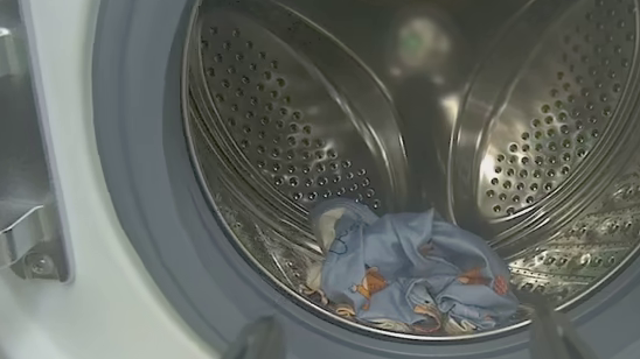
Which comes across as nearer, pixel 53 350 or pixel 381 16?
pixel 53 350

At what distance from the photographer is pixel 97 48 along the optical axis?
0.820 feet

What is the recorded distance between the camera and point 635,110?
561mm

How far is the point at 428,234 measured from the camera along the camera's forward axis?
40.7 cm

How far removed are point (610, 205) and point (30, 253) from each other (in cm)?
50.9

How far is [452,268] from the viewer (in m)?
0.41

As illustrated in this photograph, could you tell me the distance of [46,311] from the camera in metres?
0.30

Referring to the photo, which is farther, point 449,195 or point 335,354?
point 449,195

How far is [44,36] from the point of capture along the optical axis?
25.2cm

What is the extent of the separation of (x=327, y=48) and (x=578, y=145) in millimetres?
280

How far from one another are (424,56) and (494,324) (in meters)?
0.30

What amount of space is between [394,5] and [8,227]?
0.42m

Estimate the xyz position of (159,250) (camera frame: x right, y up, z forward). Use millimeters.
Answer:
(-74, -35, 282)

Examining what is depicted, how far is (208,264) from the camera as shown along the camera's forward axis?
296 mm

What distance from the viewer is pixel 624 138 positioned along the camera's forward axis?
56.8 cm

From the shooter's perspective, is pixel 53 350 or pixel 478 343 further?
pixel 478 343

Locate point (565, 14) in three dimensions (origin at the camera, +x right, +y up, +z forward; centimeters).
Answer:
(24.0, 16.2, 54.9)

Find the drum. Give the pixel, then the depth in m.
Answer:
(563, 134), 0.585 m
